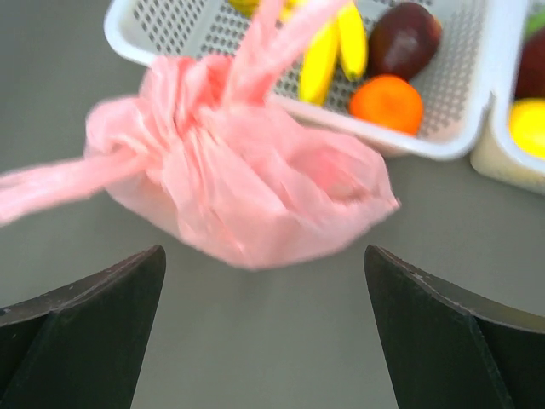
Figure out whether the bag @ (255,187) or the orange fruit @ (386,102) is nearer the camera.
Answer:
the bag
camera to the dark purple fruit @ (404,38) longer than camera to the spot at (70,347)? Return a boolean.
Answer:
true
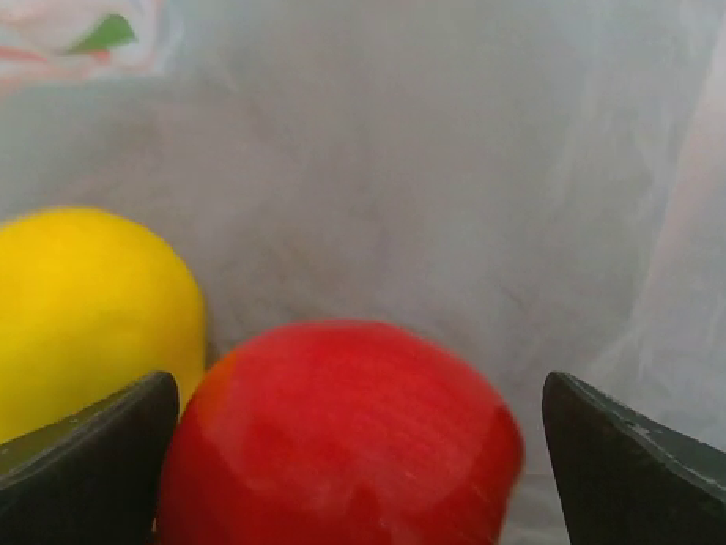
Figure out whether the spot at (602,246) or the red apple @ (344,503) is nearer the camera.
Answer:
the red apple @ (344,503)
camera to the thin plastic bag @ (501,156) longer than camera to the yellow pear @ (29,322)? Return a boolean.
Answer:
true
